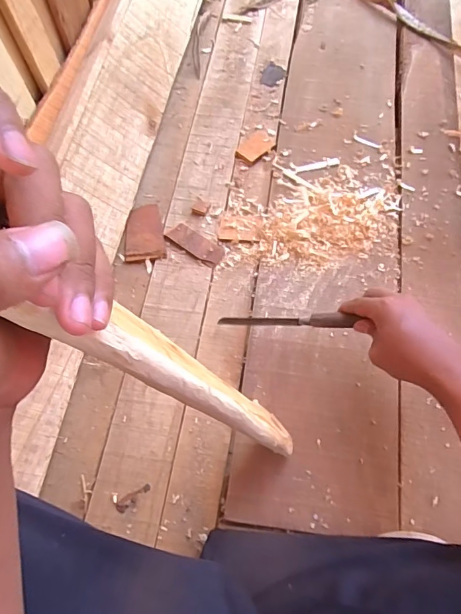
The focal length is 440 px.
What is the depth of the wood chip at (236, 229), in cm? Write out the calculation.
Edges: (217, 229), (260, 230)
Real size ≈ 6.5 cm
Apparent size = √((260 − 217)² + (230 − 229)²) = 43 px
Distance = focal length × real size ÷ apparent size = 440 × 6.5 ÷ 43 = 66.5 cm
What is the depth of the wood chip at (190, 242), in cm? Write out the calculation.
Edges: (169, 229), (221, 260)
Real size ≈ 9.0 cm
Apparent size = √((221 − 169)² + (260 − 229)²) = 61 px
Distance = focal length × real size ÷ apparent size = 440 × 9.0 ÷ 61 = 64.9 cm
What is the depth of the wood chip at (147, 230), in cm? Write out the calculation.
Edges: (144, 205), (144, 260)
Real size ≈ 8.3 cm
Apparent size = 260 − 205 = 55 px
Distance = focal length × real size ÷ apparent size = 440 × 8.3 ÷ 55 = 66.4 cm
